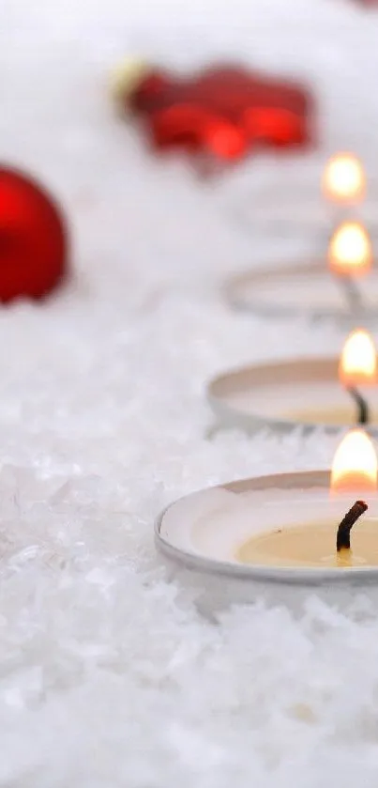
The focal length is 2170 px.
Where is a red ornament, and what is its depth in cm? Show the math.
Position in the image: (219, 111)
Edge pixels: (120, 98), (311, 120)
Apparent size = sqrt((311 - 120)**2 + (120 - 98)**2) = 192 px
Real size ~ 4.0 cm
Distance from the camera = focal length * real size / apparent size = 2170 * 4.0 / 192 = 45.2 cm
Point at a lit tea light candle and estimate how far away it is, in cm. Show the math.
Position in the image: (350, 258)
Edge pixels: (349, 222), (352, 309)
Apparent size = sqrt((352 - 349)**2 + (309 - 222)**2) = 87 px
Real size ~ 1.3 cm
Distance from the camera = focal length * real size / apparent size = 2170 * 1.3 / 87 = 32.4 cm
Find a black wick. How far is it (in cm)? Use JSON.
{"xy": [349, 525], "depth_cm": 21.8}
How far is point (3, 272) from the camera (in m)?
0.332
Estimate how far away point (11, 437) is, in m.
0.265
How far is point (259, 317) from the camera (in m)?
0.322
